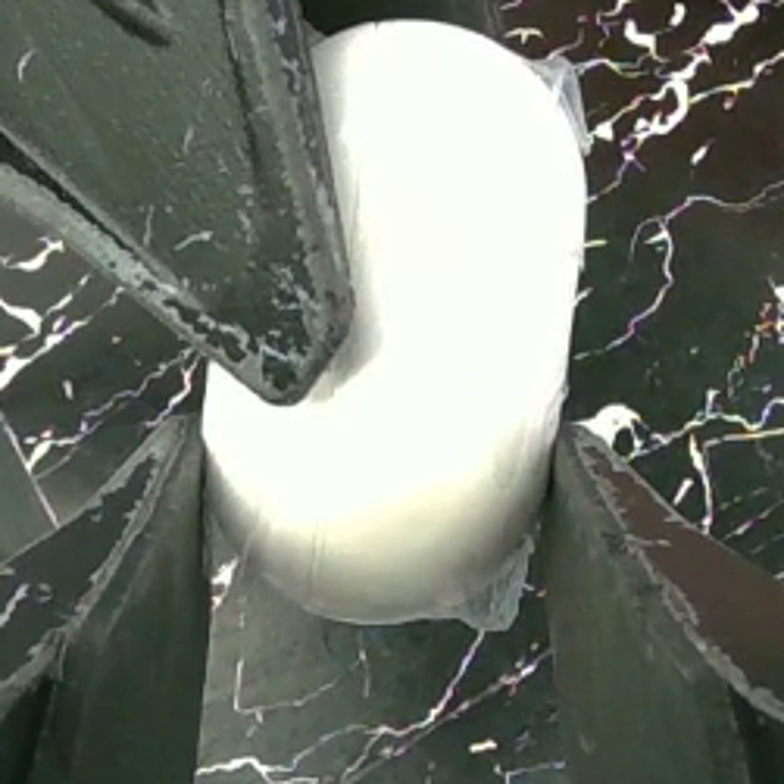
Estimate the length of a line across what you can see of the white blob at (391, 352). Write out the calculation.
Actual size: about 6.7 cm
Opposite edges: (343, 620), (451, 30)
Size in the image = sqrt((451 - 343)^2 + (620 - 30)^2) = 600 px
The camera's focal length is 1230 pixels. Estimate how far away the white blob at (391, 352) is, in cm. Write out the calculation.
Distance = focal length * actual size / size in the image = 1230 * 6.7 / 600 = 13.7 cm
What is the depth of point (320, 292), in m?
0.112
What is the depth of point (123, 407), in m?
0.465
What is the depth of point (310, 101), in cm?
11.3
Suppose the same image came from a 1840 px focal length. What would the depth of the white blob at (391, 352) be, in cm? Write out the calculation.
Distance = focal length * actual size / size in the image = 1840 * 6.7 / 600 = 20.5 cm
